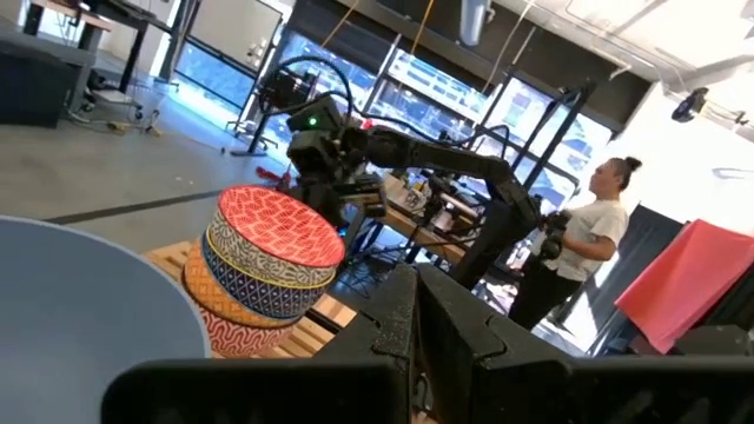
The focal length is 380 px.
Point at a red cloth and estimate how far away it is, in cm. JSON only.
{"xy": [695, 283], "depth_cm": 301.5}
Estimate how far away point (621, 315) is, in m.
3.480
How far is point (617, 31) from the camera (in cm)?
385.0
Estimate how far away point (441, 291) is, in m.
0.085
